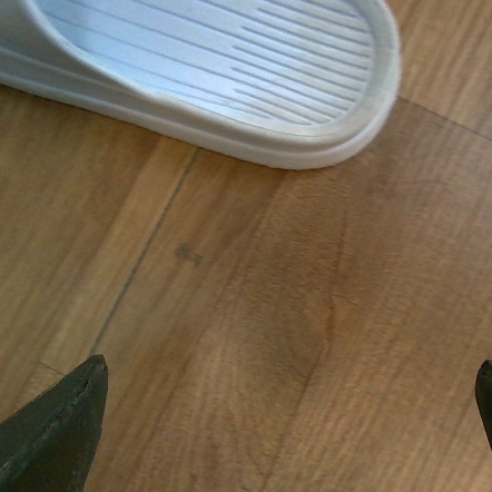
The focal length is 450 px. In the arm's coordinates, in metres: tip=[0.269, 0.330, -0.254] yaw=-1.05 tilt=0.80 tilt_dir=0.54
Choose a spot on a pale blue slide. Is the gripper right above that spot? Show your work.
Pale blue slide: pixel (235, 67)
Going straight down, the gripper lands at: (276, 382)
Error right in the picture ≈ -0.019 m
Error up in the picture ≈ 0.128 m
Picture right, in the arm's axes = (cos(yaw), sin(yaw)) = (cos(-1.05), sin(-1.05)) = (0.498, -0.867)
Picture up, in the arm's axes = (-sin(yaw), cos(yaw)) = (0.867, 0.498)
Move = error right * picture right + error up * picture up = -0.019 * (0.498, -0.867) + 0.128 * (0.867, 0.498) = (0.102, 0.080) m
New position = tip + move = (0.269, 0.330) + (0.102, 0.080) = (0.371, 0.410) m
Distance to move = sqrt(0.102^2 + 0.080^2) = 0.130 m
Lined up (within 0.02 m)? 0.130 >= 0.02, so no
